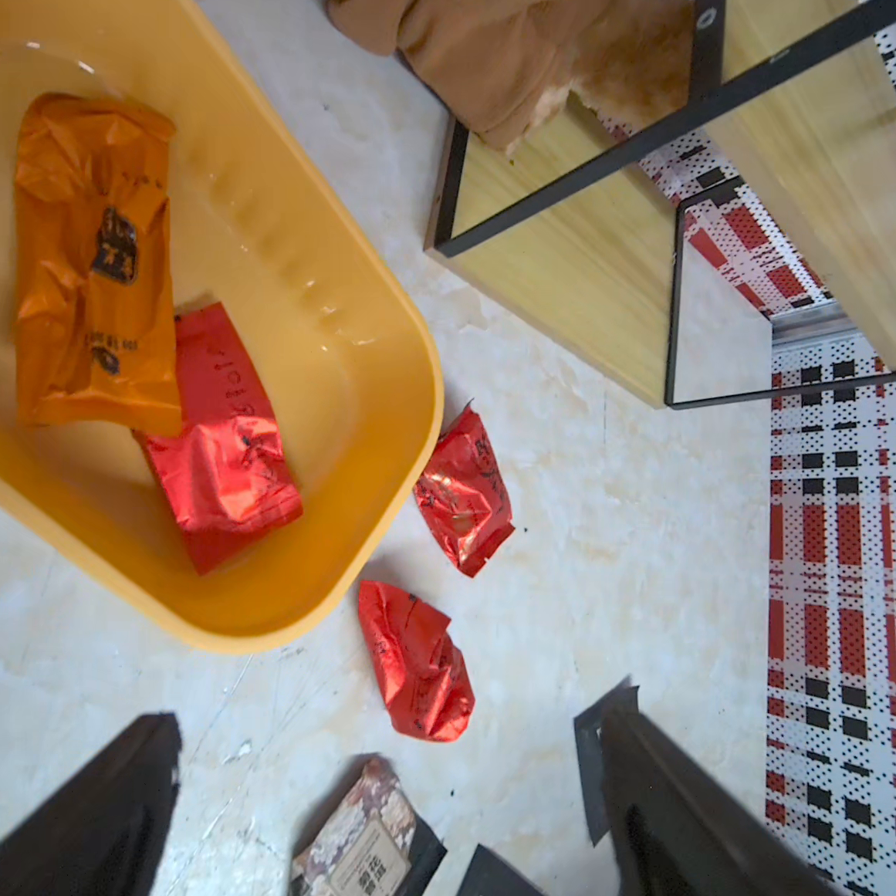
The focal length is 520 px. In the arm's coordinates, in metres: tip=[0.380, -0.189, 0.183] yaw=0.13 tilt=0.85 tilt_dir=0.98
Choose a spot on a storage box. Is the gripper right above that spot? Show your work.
Storage box: pixel (420, 437)
Going straight down, the gripper lands at: (204, 638)
Error right in the picture ≈ 0.098 m
Error up in the picture ≈ 0.073 m
Picture right, in the arm's axes = (cos(yaw), sin(yaw)) = (cos(0.13), sin(0.13)) = (0.992, 0.130)
Picture up, in the arm's axes = (-sin(yaw), cos(yaw)) = (-0.130, 0.992)
Move = error right × picture right + error up × picture up = 0.098 × (0.992, 0.130) + 0.073 × (-0.130, 0.992) = (0.088, 0.085) m
New position = tip + move = (0.380, -0.189) + (0.088, 0.085) = (0.468, -0.104) m
Distance to move = √(0.088² + 0.085²) = 0.122 m
Lined up (within 0.02 m)? 0.122 ≥ 0.02, so no
